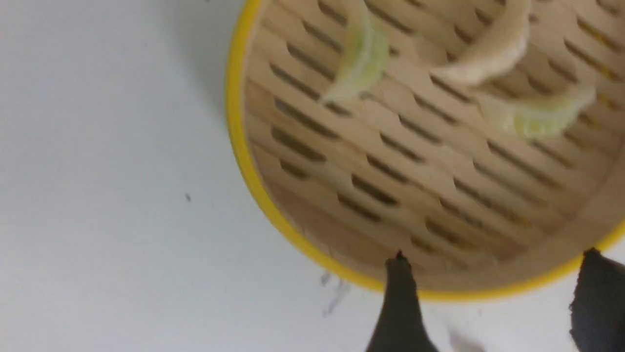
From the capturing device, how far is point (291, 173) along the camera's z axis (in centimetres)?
23.8

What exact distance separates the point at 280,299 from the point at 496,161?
0.152 meters

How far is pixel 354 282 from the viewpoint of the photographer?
0.734ft

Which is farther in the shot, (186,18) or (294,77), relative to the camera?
(186,18)

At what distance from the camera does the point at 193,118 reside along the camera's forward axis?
0.863 ft

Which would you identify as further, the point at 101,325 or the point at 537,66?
the point at 101,325

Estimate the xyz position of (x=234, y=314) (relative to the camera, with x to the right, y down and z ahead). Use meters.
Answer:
(-0.055, 0.081, 0.278)

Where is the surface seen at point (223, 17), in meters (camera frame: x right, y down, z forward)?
(-0.057, -0.097, 0.258)

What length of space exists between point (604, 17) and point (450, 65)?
8.3 cm

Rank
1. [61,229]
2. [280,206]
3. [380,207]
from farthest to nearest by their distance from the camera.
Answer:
[61,229] → [380,207] → [280,206]

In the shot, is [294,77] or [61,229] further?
[61,229]

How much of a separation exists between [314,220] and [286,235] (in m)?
0.029

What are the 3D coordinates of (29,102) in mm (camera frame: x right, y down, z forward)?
(-169, -47, 257)

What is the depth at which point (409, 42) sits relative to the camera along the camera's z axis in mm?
236

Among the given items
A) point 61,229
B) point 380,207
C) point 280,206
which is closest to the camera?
point 280,206

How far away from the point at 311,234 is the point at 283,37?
4.08 inches

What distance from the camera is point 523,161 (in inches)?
9.59

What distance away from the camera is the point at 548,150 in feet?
0.796

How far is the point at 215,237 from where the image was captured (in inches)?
10.68

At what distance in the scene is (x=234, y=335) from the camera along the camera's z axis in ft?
0.917

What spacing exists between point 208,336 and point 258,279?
48 mm

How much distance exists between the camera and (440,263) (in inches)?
9.61

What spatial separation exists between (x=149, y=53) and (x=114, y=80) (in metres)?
0.026
